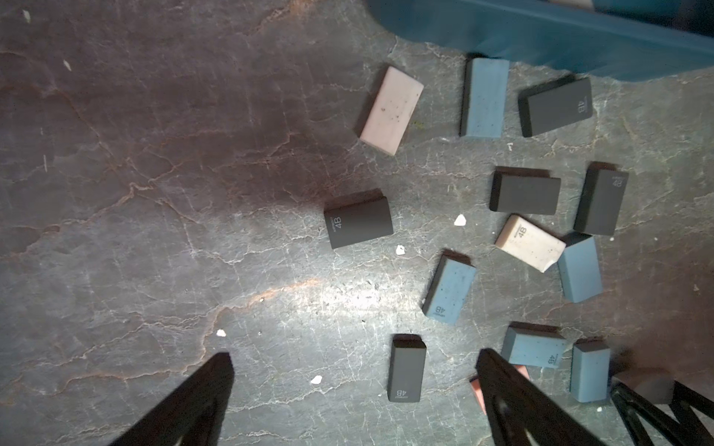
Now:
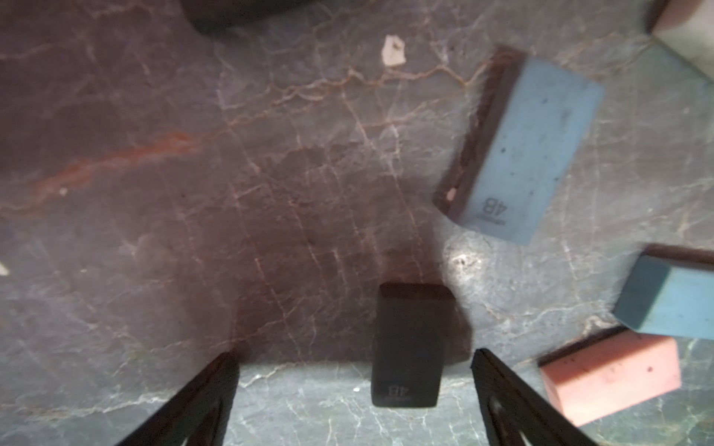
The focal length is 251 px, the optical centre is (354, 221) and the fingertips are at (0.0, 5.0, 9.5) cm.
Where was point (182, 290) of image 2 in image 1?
[302, 343]
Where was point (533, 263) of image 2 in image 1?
[461, 330]
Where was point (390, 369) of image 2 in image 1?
[397, 382]
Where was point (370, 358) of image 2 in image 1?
[387, 377]
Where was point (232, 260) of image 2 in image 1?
[328, 329]
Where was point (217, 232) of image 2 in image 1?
[323, 317]
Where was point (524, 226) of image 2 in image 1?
[452, 317]
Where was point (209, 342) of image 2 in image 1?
[310, 369]
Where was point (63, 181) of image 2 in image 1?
[262, 296]
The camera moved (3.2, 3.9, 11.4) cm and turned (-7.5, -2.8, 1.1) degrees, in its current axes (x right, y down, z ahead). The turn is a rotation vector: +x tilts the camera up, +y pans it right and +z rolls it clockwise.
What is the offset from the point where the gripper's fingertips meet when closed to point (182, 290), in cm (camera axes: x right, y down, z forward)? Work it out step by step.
In image 1: (302, 343)
Lens distortion: small
Corrected for the turn = (302, 343) rotated by (7.5, 2.8, -1.1) degrees = (319, 305)
Parallax in x = 319 − 182 = 137 px
Pixels from centre = 319 − 354 = -35 px
Depth = (focal length × move right − pixels from centre × move ahead) / parallax = (251 × 3.2 − (-35) × 11.4) / 137 = (803.2 − (-399)) / 137 = 1202.2 / 137 = 8.8 cm
Right of the camera = (x − centre x) × depth / focal length = (182 − 354) × 8.8 / 251 = -6.0 cm
Down from the camera = (y − centre y) × depth / focal length = (290 − 221) × 8.8 / 251 = 2.4 cm
From the fingertips = (right, down, depth) − fingertips = (-6.0, 2.4, 8.8) − (0.0, 5.0, 9.5) = (-6.0, -2.6, -0.7) cm
Between the fingers? no
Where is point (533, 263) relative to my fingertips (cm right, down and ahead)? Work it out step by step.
In image 1: (461, 330)
Lens distortion: small
Corrected for the turn = (461, 330) rotated by (7.5, 2.8, -1.1) degrees = (472, 293)
Parallax in x = 472 − 533 = -61 px
Pixels from centre = 472 − 354 = 118 px
Depth = (focal length × move right − pixels from centre × move ahead) / parallax = (251 × 3.2 − 118 × 11.4) / (-61) = (803.2 − 1345.2) / (-61) = -542 / (-61) = 8.9 cm
Right of the camera = (x − centre x) × depth / focal length = (533 − 354) × 8.9 / 251 = 6.3 cm
Down from the camera = (y − centre y) × depth / focal length = (263 − 221) × 8.9 / 251 = 1.5 cm
From the fingertips = (right, down, depth) − fingertips = (6.3, 1.5, 8.9) − (0.0, 5.0, 9.5) = (6.3, -3.5, -0.6) cm
Between the fingers? no
